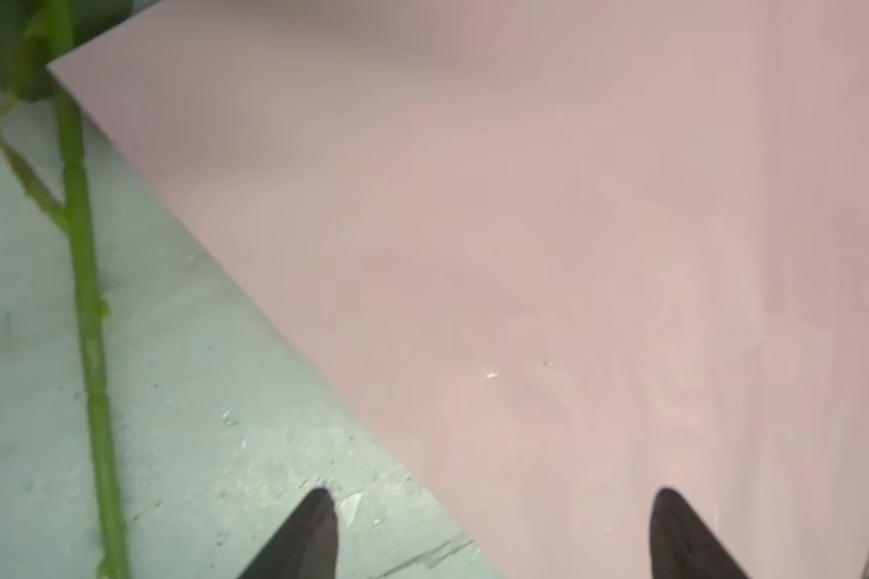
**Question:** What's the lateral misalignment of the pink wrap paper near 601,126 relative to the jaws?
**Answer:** 1.5 inches right

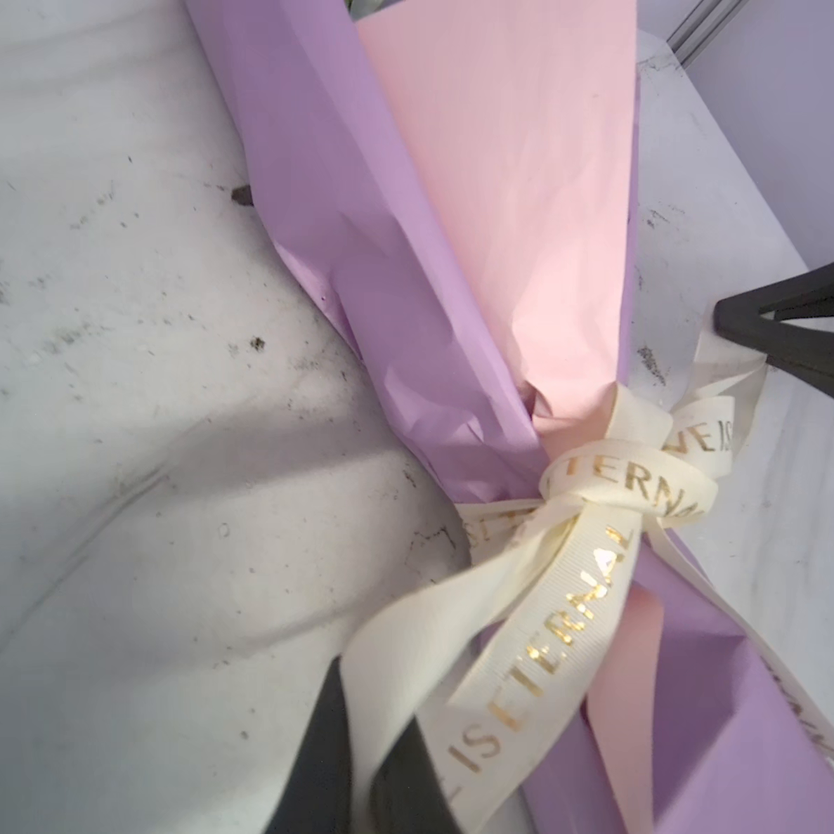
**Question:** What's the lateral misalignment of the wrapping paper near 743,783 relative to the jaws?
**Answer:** 3.8 inches right

